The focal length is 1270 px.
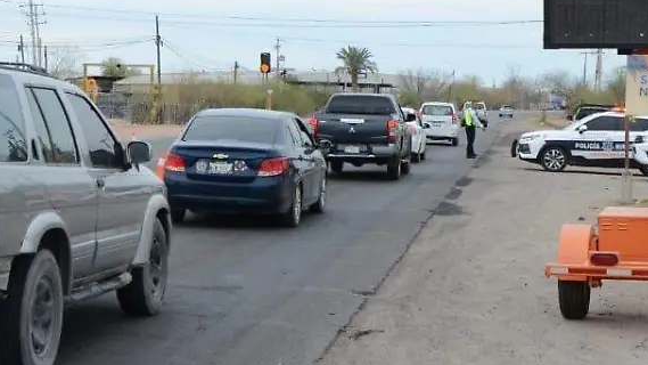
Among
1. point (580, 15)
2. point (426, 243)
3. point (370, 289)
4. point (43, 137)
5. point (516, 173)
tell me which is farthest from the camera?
point (516, 173)

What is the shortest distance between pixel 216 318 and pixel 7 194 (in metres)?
3.50

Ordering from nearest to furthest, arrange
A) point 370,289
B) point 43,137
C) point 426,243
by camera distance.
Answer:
point 43,137
point 370,289
point 426,243

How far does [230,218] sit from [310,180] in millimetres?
1300

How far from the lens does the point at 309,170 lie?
60.6 ft

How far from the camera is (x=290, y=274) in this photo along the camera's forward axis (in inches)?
511

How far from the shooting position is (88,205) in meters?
8.33

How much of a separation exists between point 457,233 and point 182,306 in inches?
304

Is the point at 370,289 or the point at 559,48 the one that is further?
the point at 370,289

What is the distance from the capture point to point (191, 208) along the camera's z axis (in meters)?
17.1

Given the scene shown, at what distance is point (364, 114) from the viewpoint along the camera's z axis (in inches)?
1131

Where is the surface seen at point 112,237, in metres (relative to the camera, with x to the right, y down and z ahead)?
(-1.48, 0.39, 8.90)

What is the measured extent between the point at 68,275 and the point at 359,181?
65.8ft

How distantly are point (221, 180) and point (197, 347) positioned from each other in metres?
7.94

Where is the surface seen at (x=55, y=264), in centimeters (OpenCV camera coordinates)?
(-163, 49, 771)

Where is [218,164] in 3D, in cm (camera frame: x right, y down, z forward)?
(-141, -23, 1684)

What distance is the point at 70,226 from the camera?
7.94m

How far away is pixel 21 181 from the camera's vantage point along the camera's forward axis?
7.18m

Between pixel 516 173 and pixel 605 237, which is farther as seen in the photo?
pixel 516 173

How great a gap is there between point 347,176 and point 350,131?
210 centimetres

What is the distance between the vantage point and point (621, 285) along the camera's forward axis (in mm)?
12770

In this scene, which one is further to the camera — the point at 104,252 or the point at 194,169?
the point at 194,169

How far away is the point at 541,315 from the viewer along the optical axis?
10898 mm
